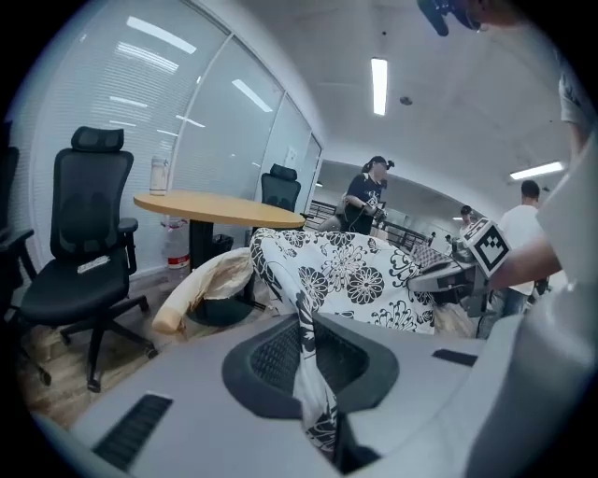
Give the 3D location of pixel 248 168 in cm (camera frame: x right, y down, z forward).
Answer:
(-63.4, -88.4, 155.4)

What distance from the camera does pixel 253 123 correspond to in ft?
4.324

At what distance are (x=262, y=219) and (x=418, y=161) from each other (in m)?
3.955

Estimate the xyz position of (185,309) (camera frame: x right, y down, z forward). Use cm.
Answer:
(-15.2, 9.1, 14.6)

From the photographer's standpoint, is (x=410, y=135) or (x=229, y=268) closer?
(x=229, y=268)

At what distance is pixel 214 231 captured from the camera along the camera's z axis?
4.705ft

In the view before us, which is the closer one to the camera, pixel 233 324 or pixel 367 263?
pixel 367 263

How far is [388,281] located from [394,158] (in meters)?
3.817

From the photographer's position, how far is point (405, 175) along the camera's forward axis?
8.796 feet

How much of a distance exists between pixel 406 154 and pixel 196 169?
13.209 ft

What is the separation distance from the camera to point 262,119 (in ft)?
4.570

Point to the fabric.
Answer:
[312, 392]

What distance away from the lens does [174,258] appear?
0.878m

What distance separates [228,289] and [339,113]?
457.0 cm

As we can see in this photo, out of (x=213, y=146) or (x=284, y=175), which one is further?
(x=284, y=175)

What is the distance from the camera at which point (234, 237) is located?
5.742ft

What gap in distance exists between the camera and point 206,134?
3.109 ft

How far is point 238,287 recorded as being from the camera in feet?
0.942
